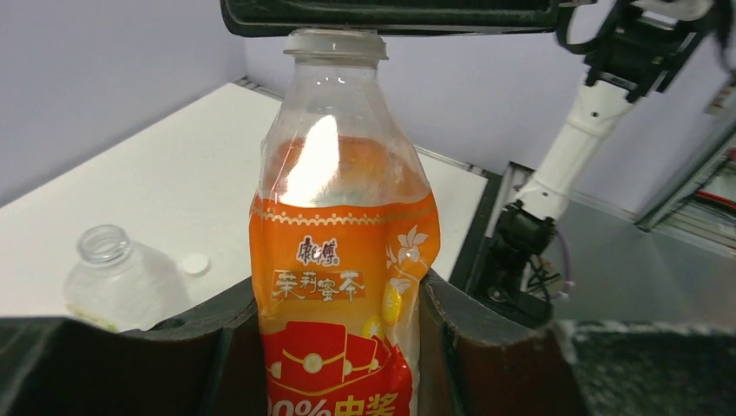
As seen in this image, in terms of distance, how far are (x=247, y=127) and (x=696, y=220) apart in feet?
3.369

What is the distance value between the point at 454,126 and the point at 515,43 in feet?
0.704

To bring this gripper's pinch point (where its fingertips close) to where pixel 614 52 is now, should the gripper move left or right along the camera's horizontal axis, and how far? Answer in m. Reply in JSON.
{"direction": "right", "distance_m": 0.275}

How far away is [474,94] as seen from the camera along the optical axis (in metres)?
0.803

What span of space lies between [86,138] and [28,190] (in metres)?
0.130

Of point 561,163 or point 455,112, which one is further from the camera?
point 455,112

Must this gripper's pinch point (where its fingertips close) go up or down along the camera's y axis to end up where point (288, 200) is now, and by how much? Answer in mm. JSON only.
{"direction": "up", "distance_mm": 20}

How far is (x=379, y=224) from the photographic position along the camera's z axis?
93mm

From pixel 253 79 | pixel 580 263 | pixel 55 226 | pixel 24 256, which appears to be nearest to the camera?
pixel 24 256

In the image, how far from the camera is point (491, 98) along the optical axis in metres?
0.792

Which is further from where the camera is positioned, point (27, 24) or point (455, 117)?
point (455, 117)

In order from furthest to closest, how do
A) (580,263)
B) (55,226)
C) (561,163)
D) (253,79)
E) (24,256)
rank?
1. (253,79)
2. (580,263)
3. (55,226)
4. (24,256)
5. (561,163)

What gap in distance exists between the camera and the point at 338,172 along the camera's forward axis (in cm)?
9.0

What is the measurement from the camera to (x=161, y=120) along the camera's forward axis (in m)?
0.824

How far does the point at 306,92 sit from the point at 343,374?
0.224 ft

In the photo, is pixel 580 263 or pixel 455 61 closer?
pixel 580 263

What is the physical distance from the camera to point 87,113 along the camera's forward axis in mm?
679

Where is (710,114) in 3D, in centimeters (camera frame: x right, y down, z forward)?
(60.8, -17.3, 65.4)

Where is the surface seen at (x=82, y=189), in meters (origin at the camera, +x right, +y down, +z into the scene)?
(-0.499, -0.041, 0.652)

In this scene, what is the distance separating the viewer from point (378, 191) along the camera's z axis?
93mm

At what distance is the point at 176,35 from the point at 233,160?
0.981ft

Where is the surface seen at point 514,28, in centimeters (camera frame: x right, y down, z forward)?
(3.7, -4.6, 9.3)

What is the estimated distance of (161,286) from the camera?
37.0cm

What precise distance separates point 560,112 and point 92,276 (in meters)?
0.803

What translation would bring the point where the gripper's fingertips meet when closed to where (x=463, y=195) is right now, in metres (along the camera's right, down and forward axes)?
(0.210, -0.053, 0.635)

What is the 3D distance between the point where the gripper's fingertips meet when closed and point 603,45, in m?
0.417

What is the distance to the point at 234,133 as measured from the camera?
0.826 metres
